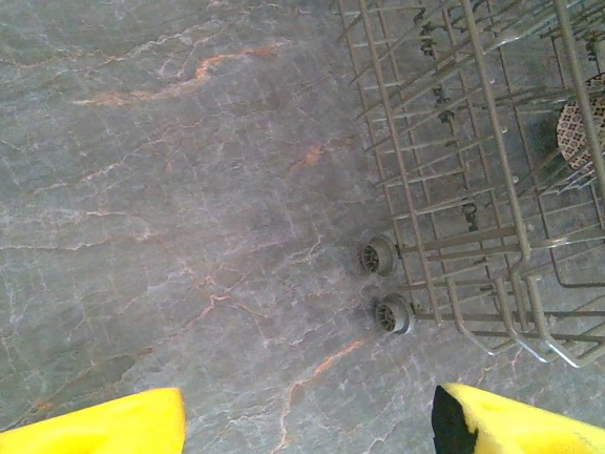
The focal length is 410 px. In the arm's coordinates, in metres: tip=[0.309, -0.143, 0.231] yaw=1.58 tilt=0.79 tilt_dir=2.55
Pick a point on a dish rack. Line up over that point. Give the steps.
Dish rack: at (485, 268)
Going straight down, the gripper lands at: (152, 355)
Gap right in the image ≈ 0.302 m
Gap up in the image ≈ 0.073 m
Image right, in the arm's axes = (cos(yaw), sin(yaw)) = (cos(1.58), sin(1.58)) = (-0.009, 1.000)
Image up, in the arm's axes = (-sin(yaw), cos(yaw)) = (-1.000, -0.009)
Move = gap right × image right + gap up × image up = 0.302 × (-0.009, 1.000) + 0.073 × (-1.000, -0.009) = (-0.076, 0.301) m
Goal = tip + move = (0.309, -0.143) + (-0.076, 0.301) = (0.233, 0.158) m
Distance to move = √((-0.076)² + 0.301²) = 0.310 m
Lined up before the move (within 0.02 m)? 0.310 ≥ 0.02, so no
